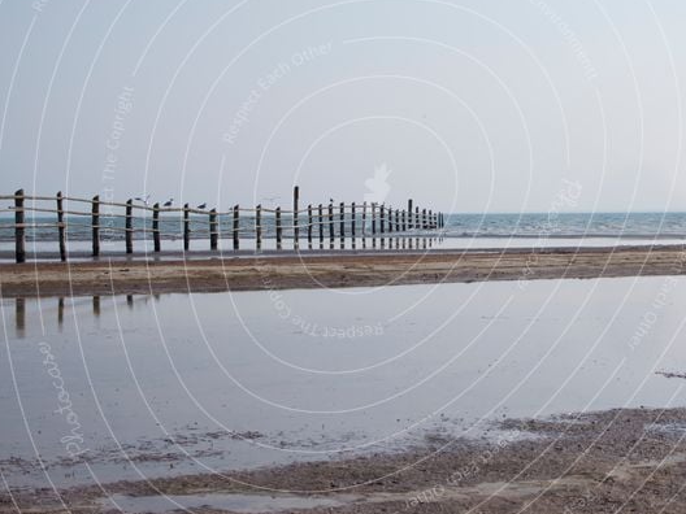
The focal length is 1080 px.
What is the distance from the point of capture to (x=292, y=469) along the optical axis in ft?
23.7

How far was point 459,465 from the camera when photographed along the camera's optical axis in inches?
286

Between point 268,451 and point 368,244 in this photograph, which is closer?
point 268,451

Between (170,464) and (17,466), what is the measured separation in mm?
1011

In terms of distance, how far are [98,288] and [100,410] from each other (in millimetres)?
11956

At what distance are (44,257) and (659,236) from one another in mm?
32159

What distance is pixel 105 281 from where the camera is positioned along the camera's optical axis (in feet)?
72.5

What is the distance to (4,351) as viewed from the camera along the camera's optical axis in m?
12.7

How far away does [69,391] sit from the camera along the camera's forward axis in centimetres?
1006

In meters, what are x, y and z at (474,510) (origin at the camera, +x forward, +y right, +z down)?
(6.26, 0.76, 1.47)

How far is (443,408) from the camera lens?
366 inches

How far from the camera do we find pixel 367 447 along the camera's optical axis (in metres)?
7.83

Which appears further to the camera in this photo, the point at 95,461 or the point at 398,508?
the point at 95,461

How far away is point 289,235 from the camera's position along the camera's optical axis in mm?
58190

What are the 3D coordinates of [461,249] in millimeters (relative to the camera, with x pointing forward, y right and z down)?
(37617, 4147, -250)

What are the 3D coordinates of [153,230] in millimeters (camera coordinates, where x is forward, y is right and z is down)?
(34427, -5982, -847)

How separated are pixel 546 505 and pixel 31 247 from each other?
1617 inches

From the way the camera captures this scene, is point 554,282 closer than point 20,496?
No

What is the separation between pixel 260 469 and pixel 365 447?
934mm

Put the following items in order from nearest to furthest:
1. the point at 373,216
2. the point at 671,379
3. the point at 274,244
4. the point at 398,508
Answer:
the point at 398,508
the point at 671,379
the point at 274,244
the point at 373,216

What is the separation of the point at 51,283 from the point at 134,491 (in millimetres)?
15656

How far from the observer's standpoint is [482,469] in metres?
7.17

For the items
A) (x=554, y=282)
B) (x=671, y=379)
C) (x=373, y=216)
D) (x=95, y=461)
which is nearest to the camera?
(x=95, y=461)
